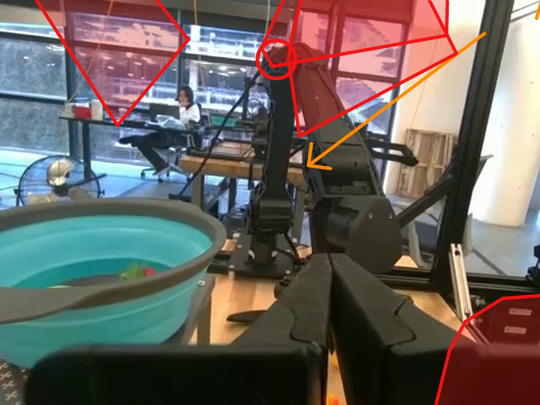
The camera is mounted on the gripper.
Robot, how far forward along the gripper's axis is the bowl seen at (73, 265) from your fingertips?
The forward offset of the bowl seen at (73, 265) from the gripper's fingertips along the tool axis is 20.3 centimetres.
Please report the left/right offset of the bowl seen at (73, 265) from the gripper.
With respect to the gripper tips, the lateral displacement of the bowl seen at (73, 265) is 22.4 centimetres to the left.
